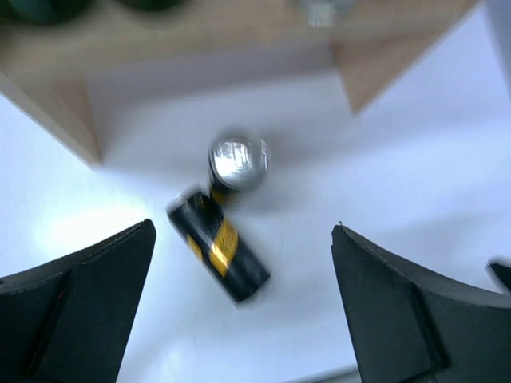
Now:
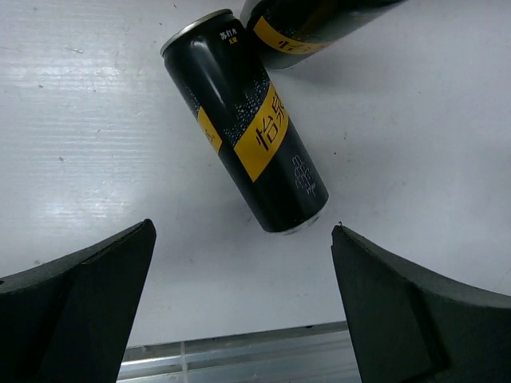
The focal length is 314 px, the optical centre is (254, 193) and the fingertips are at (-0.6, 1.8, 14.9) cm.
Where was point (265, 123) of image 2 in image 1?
[224, 240]
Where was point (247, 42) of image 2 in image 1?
[209, 203]
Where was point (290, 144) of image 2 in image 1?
[241, 249]
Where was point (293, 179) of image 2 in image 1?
[245, 269]
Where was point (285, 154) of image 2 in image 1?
[239, 255]
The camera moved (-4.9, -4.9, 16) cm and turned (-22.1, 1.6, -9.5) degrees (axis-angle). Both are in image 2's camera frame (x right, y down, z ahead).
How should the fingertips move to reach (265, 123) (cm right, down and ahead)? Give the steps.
In image 1: (224, 240)
Lens distortion: small
With the camera's turn undone = (224, 240) rotated by (22.1, -1.6, 9.5) degrees = (217, 111)
Parallax in x = 217 - 265 = -48 px
Pixels from centre = 217 - 254 = -37 px
Depth = (focal length × move right - pixels from centre × move ahead) / parallax = (314 × (-4.9) - (-37) × 16) / (-48) = (-1538.6 - (-592)) / (-48) = -946.6 / (-48) = 19.7 cm
Right of the camera = (x - centre x) × depth / focal length = (265 - 254) × 19.7 / 314 = 0.7 cm
Down from the camera = (y - centre y) × depth / focal length = (123 - 193) × 19.7 / 314 = -4.4 cm
Offset = (right, down, depth) - fingertips = (0.7, -4.4, 19.7) - (-0.6, 1.8, 14.9) = (1.3, -6.2, 4.8) cm
Between the fingers? no
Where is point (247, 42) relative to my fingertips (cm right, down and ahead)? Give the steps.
In image 1: (209, 203)
Lens distortion: small
With the camera's turn undone = (209, 203) rotated by (22.1, -1.6, 9.5) degrees = (206, 68)
Parallax in x = 206 - 247 = -41 px
Pixels from centre = 206 - 254 = -48 px
Depth = (focal length × move right - pixels from centre × move ahead) / parallax = (314 × (-4.9) - (-48) × 16) / (-41) = (-1538.6 - (-768)) / (-41) = -770.6 / (-41) = 18.8 cm
Right of the camera = (x - centre x) × depth / focal length = (247 - 254) × 18.8 / 314 = -0.4 cm
Down from the camera = (y - centre y) × depth / focal length = (42 - 193) × 18.8 / 314 = -9.0 cm
Offset = (right, down, depth) - fingertips = (-0.4, -9.0, 18.8) - (-0.6, 1.8, 14.9) = (0.2, -10.8, 3.9) cm
Between the fingers? no
